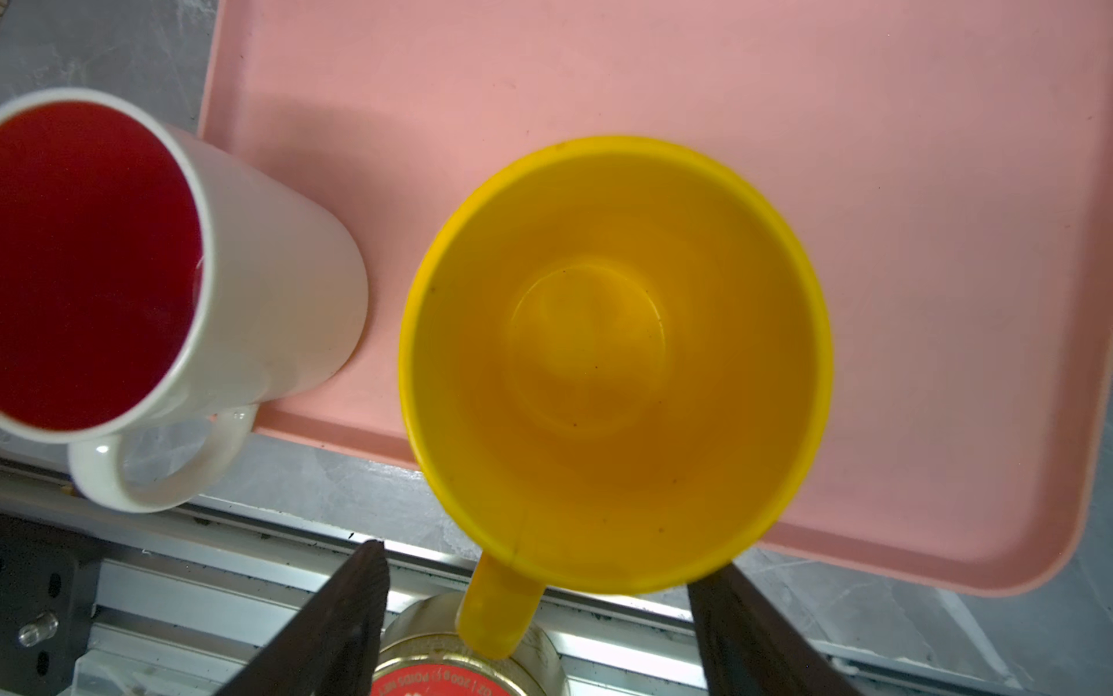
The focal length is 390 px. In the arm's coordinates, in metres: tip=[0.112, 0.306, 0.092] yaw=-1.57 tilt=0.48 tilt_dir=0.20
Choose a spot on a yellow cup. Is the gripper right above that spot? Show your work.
Yellow cup: at (616, 349)
Going straight down, the gripper lands at: (539, 560)
Gap right in the picture ≈ 0.024 m
Gap up in the picture ≈ 0.046 m
Picture right, in the arm's axes = (cos(yaw), sin(yaw)) = (cos(-1.57), sin(-1.57)) = (0.001, -1.000)
Picture up, in the arm's axes = (-sin(yaw), cos(yaw)) = (1.000, 0.001)
Move = gap right × picture right + gap up × picture up = 0.024 × (0.001, -1.000) + 0.046 × (1.000, 0.001) = (0.046, -0.024) m
New position = tip + move = (0.112, 0.306) + (0.046, -0.024) = (0.158, 0.282) m
Distance to move = √(0.046² + (-0.024)²) = 0.052 m
Lined up (within 0.02 m)? 0.052 ≥ 0.02, so no
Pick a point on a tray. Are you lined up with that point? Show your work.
Tray: at (913, 122)
Going straight down, the gripper lands at: (539, 560)
Gap right in the picture ≈ 0.149 m
Gap up in the picture ≈ 0.134 m
Picture right, in the arm's axes = (cos(yaw), sin(yaw)) = (cos(-1.57), sin(-1.57)) = (0.001, -1.000)
Picture up, in the arm's axes = (-sin(yaw), cos(yaw)) = (1.000, 0.001)
Move = gap right × picture right + gap up × picture up = 0.149 × (0.001, -1.000) + 0.134 × (1.000, 0.001) = (0.134, -0.149) m
New position = tip + move = (0.112, 0.306) + (0.134, -0.149) = (0.246, 0.157) m
Distance to move = √(0.134² + (-0.149)²) = 0.200 m
Lined up (within 0.02 m)? 0.200 ≥ 0.02, so no
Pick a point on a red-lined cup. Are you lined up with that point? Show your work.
Red-lined cup: at (183, 296)
Going straight down, the gripper lands at: (539, 560)
Gap right in the picture ≈ -0.161 m
Gap up in the picture ≈ 0.067 m
Picture right, in the arm's axes = (cos(yaw), sin(yaw)) = (cos(-1.57), sin(-1.57)) = (0.001, -1.000)
Picture up, in the arm's axes = (-sin(yaw), cos(yaw)) = (1.000, 0.001)
Move = gap right × picture right + gap up × picture up = -0.161 × (0.001, -1.000) + 0.067 × (1.000, 0.001) = (0.067, 0.161) m
New position = tip + move = (0.112, 0.306) + (0.067, 0.161) = (0.179, 0.467) m
Distance to move = √(0.067² + 0.161²) = 0.174 m
Lined up (within 0.02 m)? 0.174 ≥ 0.02, so no
